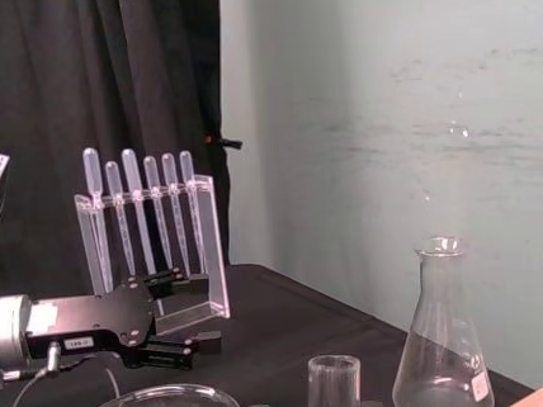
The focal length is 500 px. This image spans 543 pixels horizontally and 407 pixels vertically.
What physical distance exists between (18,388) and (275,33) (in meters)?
0.949

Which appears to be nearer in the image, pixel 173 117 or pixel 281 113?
pixel 173 117

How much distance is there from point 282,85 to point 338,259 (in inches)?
17.31

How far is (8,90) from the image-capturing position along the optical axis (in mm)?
1126

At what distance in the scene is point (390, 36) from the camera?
0.891 metres

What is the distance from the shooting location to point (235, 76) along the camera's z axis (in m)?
1.436

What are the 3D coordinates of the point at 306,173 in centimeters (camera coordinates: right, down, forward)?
(8.4, -7.1, 120.7)

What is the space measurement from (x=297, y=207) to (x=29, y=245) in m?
0.653

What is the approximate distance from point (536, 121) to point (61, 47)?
92.9cm

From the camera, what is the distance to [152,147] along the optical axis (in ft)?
3.175

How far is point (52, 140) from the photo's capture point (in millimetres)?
1157

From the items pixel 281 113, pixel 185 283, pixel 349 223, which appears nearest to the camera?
pixel 185 283

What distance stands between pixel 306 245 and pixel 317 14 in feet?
1.767

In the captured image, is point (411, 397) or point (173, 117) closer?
point (411, 397)

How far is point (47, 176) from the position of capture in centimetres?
118.0

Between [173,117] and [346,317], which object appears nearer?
[346,317]

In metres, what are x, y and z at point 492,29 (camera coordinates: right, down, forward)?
(0.312, -0.245, 0.716)

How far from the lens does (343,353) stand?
541 millimetres

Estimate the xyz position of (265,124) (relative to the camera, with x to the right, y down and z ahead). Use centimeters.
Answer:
(-1.5, -20.5, 133.9)

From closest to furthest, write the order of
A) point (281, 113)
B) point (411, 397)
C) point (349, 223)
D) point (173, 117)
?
point (411, 397) < point (173, 117) < point (349, 223) < point (281, 113)

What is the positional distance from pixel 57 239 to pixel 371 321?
2.881ft

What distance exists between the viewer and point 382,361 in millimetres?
514

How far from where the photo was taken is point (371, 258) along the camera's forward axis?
1053 millimetres
